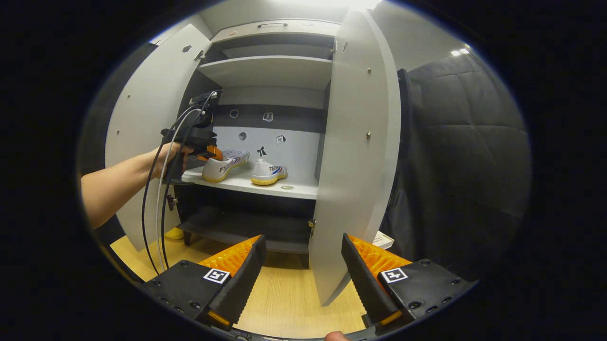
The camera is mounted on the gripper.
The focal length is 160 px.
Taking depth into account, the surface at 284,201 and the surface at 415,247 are 34.8 inches apart.
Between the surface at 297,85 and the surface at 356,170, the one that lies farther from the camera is the surface at 297,85.
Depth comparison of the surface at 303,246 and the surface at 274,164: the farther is the surface at 274,164.
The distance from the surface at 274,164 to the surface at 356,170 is 19.3 inches.
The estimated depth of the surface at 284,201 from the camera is 25.4 inches.
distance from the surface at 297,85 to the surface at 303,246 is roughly 26.8 inches
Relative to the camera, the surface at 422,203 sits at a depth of 27.1 inches.
